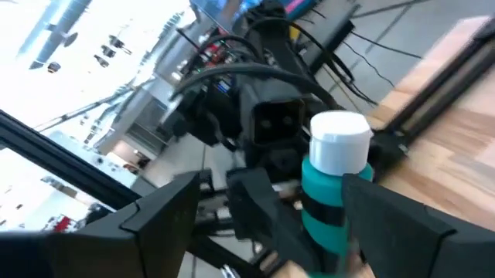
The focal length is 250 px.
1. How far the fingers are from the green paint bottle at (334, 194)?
approx 0.033 m
